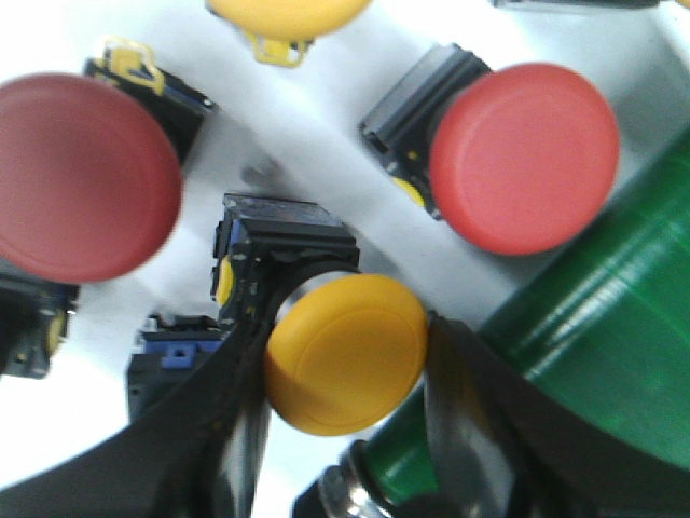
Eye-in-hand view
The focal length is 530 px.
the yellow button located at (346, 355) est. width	3.9 cm.
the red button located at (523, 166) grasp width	3.8 cm.
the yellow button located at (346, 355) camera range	11.4 cm.
